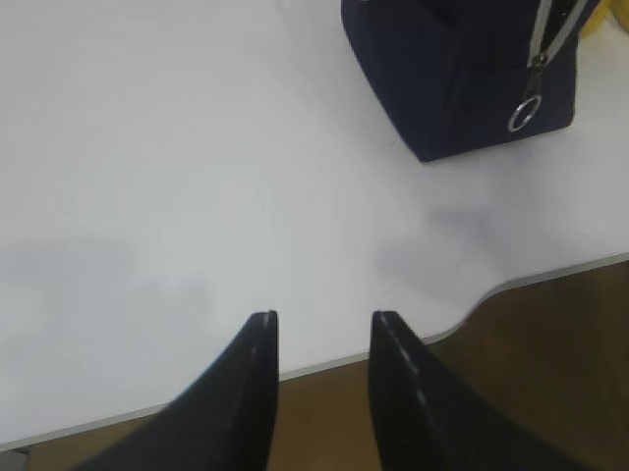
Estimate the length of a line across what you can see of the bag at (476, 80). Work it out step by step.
Actual size ≈ 16.0 cm
Endpoints: (369, 80), (575, 80)
Size in pixels = 575 - 369 = 206 px
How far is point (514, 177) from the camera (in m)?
0.367
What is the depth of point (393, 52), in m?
0.385
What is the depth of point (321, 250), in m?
0.339
